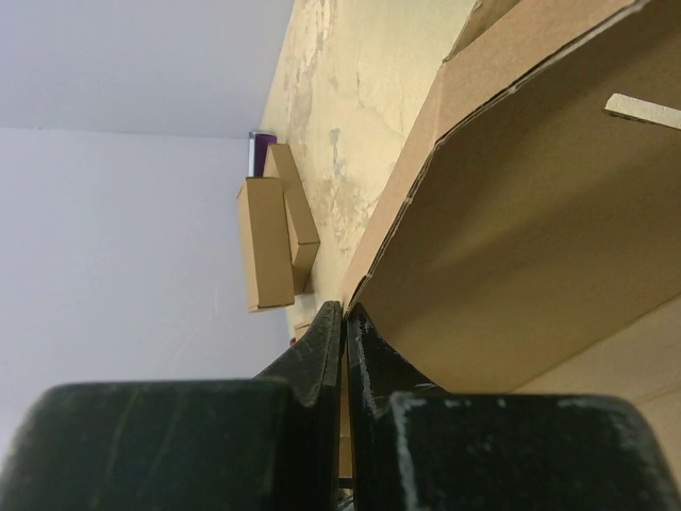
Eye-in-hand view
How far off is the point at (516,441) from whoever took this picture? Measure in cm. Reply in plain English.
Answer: Measured from the camera, the point at (516,441) is 3.1 cm away.
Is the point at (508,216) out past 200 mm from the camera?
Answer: no
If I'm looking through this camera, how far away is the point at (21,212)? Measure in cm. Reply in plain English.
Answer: The range from the camera to the point at (21,212) is 68.9 cm.
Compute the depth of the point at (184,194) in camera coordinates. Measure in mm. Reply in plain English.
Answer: Along the camera's viewing axis, the point at (184,194) is 798 mm out.
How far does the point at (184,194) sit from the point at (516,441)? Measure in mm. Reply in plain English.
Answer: The point at (516,441) and the point at (184,194) are 846 mm apart.
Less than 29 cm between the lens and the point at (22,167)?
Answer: no
